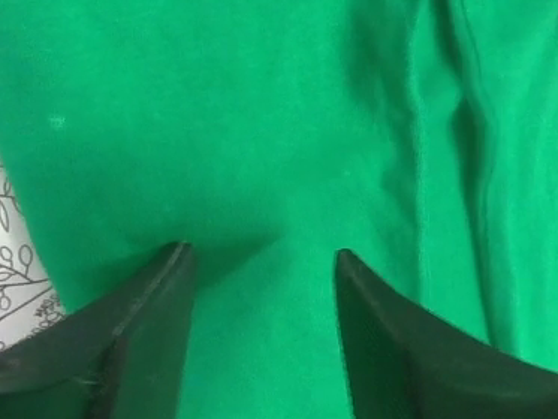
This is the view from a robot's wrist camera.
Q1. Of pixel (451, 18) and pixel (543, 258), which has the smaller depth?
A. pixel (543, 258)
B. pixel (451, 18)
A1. B

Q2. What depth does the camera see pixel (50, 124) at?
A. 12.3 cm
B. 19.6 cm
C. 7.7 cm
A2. A

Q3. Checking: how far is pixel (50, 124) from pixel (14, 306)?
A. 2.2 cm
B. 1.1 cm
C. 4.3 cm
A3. C

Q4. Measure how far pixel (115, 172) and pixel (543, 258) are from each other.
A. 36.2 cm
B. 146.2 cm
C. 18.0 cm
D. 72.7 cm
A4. C

